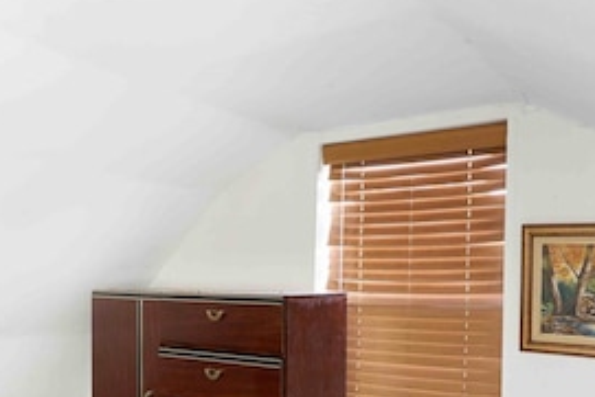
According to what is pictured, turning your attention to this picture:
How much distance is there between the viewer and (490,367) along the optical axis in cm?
220

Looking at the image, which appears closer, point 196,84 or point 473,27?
point 473,27

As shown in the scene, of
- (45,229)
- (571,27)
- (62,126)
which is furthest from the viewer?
(45,229)

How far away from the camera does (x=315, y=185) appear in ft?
8.47

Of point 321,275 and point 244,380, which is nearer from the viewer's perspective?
point 244,380

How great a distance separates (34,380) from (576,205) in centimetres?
241

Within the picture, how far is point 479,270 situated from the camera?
2.26 m

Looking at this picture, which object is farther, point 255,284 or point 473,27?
point 255,284

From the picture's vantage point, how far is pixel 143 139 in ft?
7.17

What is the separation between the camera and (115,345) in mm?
2514

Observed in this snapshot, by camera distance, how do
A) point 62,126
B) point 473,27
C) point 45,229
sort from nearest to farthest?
point 473,27, point 62,126, point 45,229

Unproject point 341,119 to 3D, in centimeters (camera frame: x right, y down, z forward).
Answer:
(16, -28, 245)

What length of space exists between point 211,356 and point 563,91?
1.38 metres

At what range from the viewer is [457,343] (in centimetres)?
228

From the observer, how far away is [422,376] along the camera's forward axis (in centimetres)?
234

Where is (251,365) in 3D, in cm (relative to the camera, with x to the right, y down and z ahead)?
(-16, 57, 210)

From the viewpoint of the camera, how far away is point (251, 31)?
169 centimetres

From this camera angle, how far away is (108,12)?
60.4 inches

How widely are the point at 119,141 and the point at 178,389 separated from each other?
0.91 metres

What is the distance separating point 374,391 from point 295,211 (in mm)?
789

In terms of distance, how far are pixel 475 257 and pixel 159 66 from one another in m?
1.25

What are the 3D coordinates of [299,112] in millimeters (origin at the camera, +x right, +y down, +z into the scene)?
(6, -293, 2365)

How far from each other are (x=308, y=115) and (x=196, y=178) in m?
0.54
